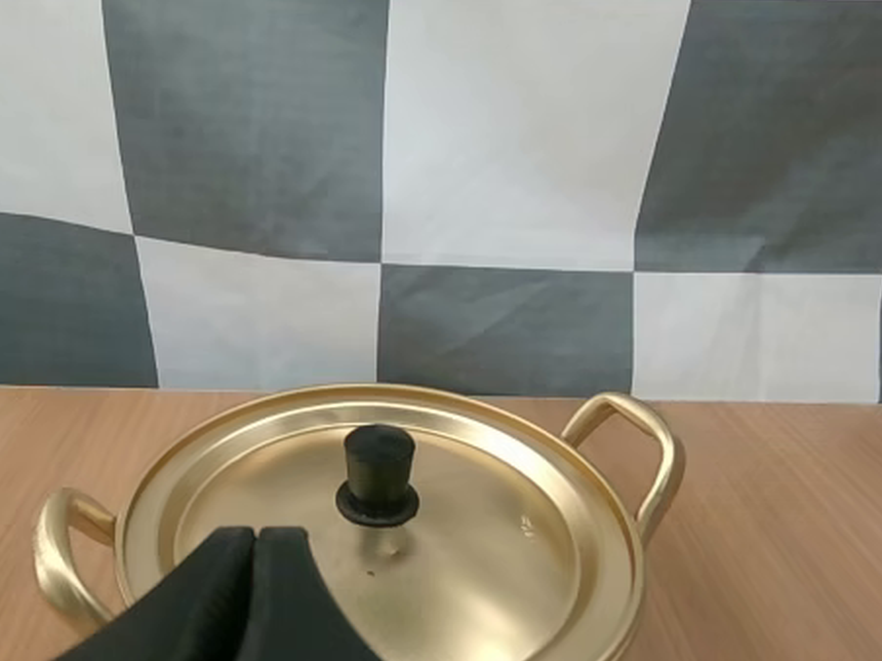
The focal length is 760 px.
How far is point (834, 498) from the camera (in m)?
0.384
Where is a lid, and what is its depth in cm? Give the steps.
Pixel: (477, 552)
Endpoints: (168, 452), (635, 619)
Size in the image = √((635 − 168)² + (619 − 452)²) = 496 px
Real size ≈ 16.9 cm
Distance = focal length × real size / size in the image = 760 × 16.9 / 496 = 25.9 cm
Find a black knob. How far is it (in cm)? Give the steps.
Pixel: (377, 496)
Endpoints: (377, 426), (377, 525)
Size in the image = 525 − 426 = 99 px
Real size ≈ 3.2 cm
Distance = focal length × real size / size in the image = 760 × 3.2 / 99 = 24.6 cm
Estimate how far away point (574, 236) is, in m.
0.458
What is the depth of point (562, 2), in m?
0.400
